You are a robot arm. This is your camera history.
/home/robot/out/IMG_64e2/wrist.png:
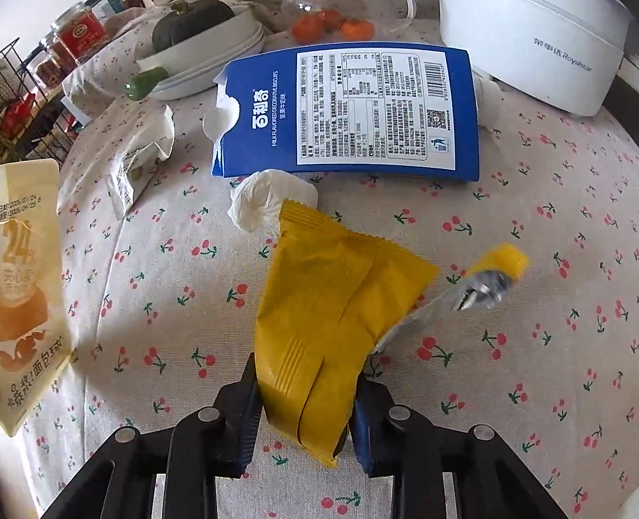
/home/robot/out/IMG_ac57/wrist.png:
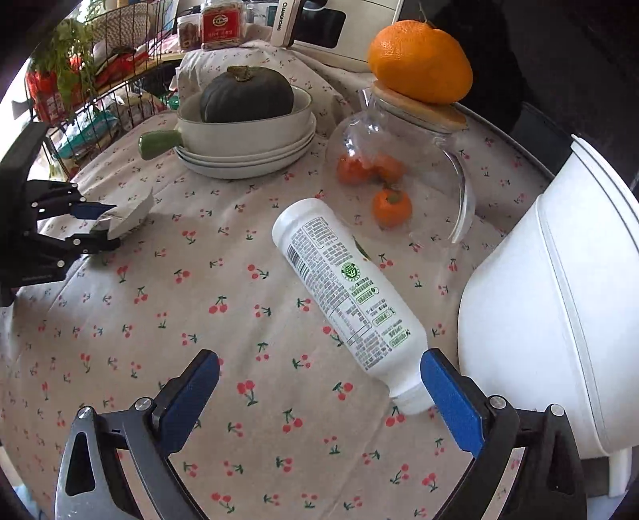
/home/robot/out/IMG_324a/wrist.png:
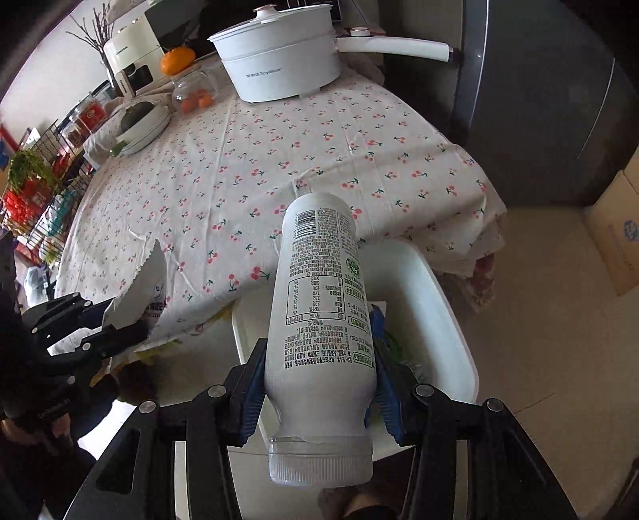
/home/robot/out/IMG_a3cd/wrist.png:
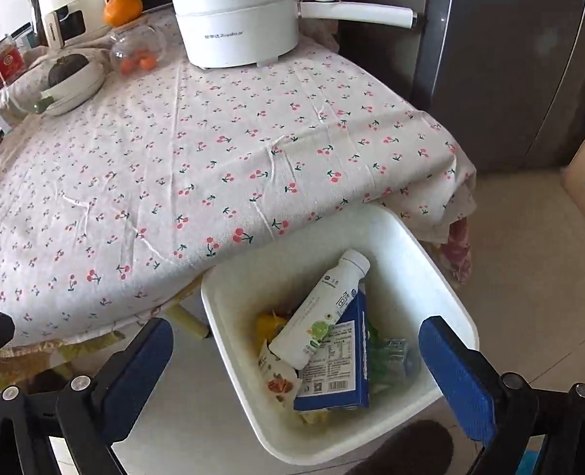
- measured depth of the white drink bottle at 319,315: 34.0 cm
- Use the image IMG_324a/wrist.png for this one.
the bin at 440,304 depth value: 23.5 cm
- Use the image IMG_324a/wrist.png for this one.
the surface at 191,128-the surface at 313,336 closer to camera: the surface at 313,336
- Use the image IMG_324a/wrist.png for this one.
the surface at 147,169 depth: 37.1 cm
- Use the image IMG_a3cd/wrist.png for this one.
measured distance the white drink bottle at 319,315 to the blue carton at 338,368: 6.8 cm
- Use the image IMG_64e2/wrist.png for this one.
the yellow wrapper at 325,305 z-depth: 10.0 cm
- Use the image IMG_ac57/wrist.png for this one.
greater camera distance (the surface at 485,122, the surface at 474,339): the surface at 485,122
